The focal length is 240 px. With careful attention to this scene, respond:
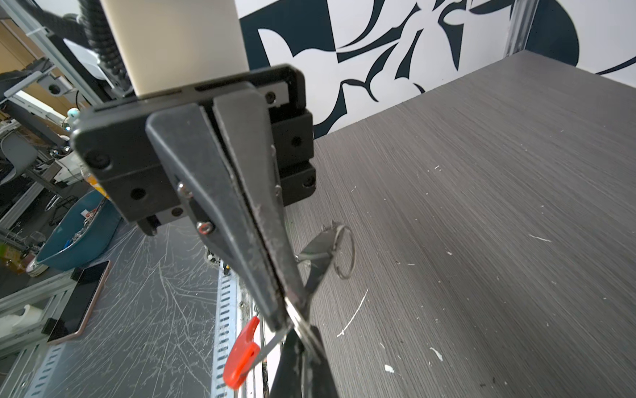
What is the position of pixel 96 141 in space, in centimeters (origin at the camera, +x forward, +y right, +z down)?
(8.2, -7.9, -1.9)

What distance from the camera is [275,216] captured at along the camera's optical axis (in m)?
0.075

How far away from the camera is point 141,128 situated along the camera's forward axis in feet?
0.285

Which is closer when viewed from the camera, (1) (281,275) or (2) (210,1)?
(1) (281,275)

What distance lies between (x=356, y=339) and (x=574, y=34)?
2.520 ft

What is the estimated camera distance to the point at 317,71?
62.9cm

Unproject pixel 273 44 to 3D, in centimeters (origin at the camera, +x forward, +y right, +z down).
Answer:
(56.5, -10.6, -33.9)

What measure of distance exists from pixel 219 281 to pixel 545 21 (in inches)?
36.47

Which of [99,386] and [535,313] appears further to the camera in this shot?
[99,386]

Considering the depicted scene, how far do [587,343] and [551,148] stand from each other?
0.304 meters

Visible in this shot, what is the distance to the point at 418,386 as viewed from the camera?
0.291 meters

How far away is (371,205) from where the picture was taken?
0.476 metres

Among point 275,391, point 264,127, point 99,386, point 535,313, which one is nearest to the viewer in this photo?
point 275,391

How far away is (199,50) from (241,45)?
0.018 meters

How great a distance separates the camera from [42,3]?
0.421m

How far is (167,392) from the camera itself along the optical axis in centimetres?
34.8

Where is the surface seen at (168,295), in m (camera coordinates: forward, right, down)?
(0.458, -0.294, 0.177)

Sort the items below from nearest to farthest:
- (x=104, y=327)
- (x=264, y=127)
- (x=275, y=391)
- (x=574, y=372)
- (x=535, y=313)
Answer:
1. (x=275, y=391)
2. (x=264, y=127)
3. (x=574, y=372)
4. (x=535, y=313)
5. (x=104, y=327)

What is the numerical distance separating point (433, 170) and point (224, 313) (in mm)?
457

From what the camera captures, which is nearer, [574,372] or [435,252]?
[574,372]

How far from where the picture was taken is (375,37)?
614 mm

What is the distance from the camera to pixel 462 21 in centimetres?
64.1

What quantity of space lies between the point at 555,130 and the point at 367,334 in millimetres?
486
